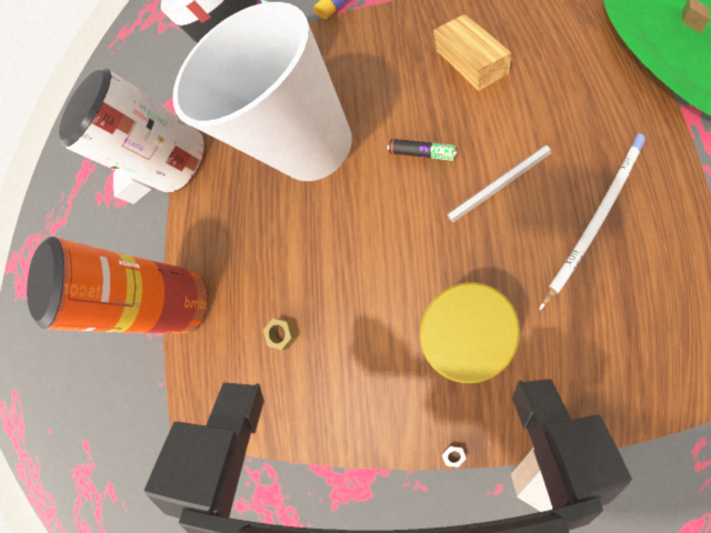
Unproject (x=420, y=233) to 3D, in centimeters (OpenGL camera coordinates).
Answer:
(4.1, 2.1, -22.2)

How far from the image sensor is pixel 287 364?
23.5 cm

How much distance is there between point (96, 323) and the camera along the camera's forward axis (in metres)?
0.168

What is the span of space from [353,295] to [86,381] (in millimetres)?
332

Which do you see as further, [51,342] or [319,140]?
[51,342]

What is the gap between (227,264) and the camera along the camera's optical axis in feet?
0.862

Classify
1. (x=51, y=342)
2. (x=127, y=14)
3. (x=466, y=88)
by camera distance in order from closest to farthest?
1. (x=466, y=88)
2. (x=51, y=342)
3. (x=127, y=14)

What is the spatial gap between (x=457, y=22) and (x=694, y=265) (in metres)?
0.241

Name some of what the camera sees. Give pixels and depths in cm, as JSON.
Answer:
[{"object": "nut", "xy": [453, 461], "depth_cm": 18.9}, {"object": "cylinder", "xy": [470, 332], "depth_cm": 15.9}, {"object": "battery", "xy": [422, 149], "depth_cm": 22.0}, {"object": "can", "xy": [111, 291], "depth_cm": 17.2}, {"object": "pen", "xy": [596, 221], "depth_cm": 18.3}, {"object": "cup", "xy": [281, 117], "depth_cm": 16.1}]

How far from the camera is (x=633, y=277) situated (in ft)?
0.577

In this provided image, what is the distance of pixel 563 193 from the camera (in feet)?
0.648

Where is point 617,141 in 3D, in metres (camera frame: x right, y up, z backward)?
(0.182, 0.087, -0.189)

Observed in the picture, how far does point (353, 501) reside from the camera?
20.6cm

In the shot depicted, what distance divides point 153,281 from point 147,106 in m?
0.134

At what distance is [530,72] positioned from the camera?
8.45 inches

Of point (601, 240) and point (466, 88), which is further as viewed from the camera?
point (466, 88)

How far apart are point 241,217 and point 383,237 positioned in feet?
0.377

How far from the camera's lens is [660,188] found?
0.575 ft
